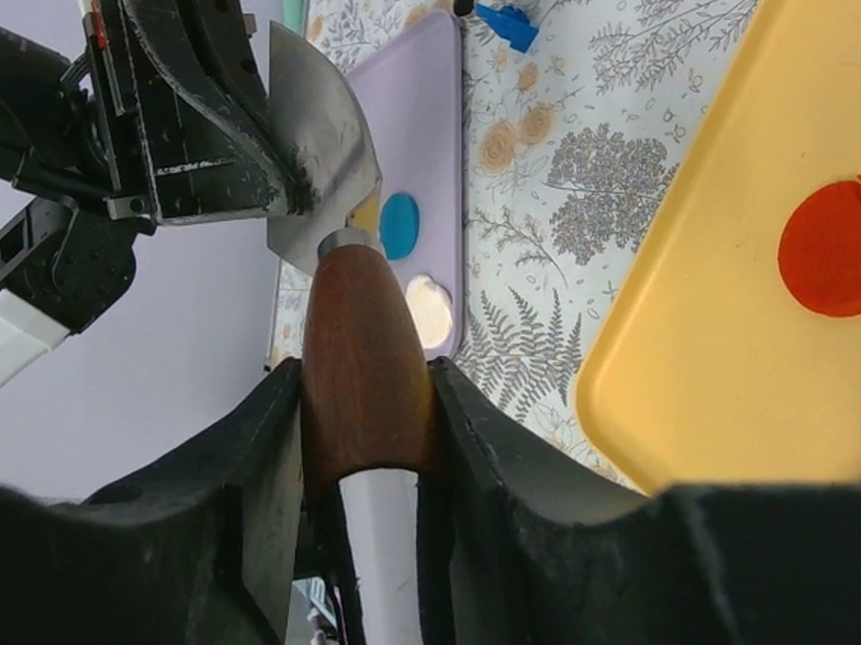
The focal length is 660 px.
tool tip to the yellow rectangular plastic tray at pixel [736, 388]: 26.2 cm.
